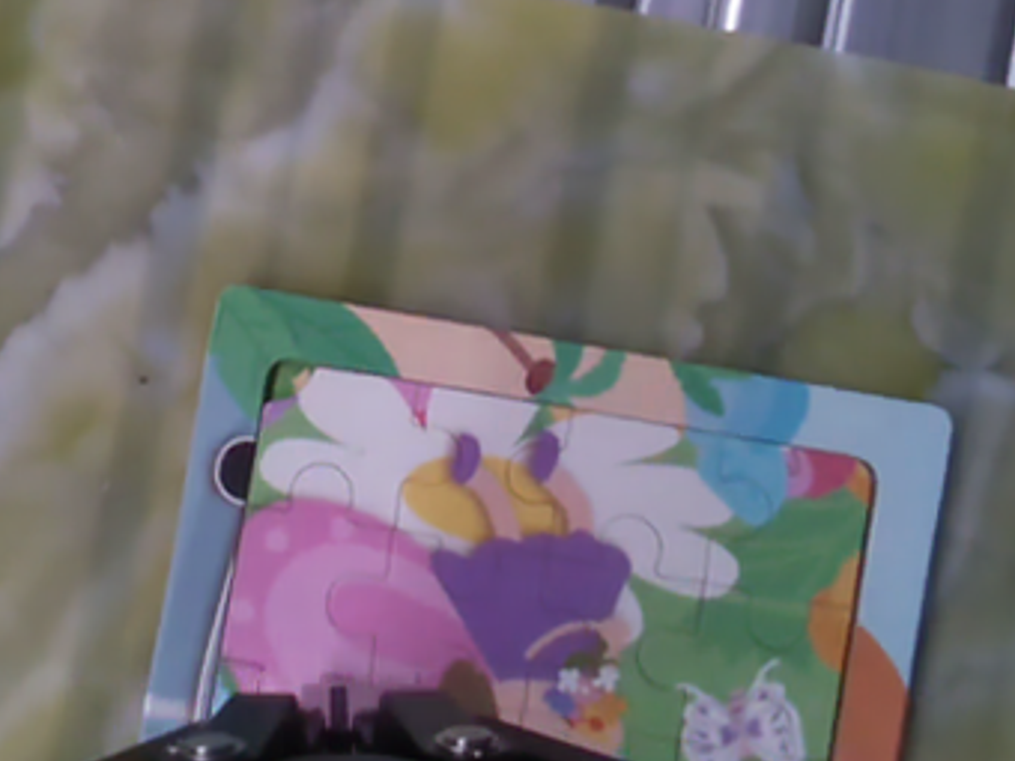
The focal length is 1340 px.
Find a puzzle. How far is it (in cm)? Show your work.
Location: (577, 568)
Edges: (243, 520), (848, 630)
Apparent size = √((848 − 243)² + (630 − 520)²) = 615 px
Real size ≈ 12.1 cm
Distance = focal length × real size / apparent size = 1340 × 12.1 / 615 = 26.4 cm
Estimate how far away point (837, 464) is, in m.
0.27
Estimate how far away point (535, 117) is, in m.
0.27
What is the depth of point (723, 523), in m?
0.27
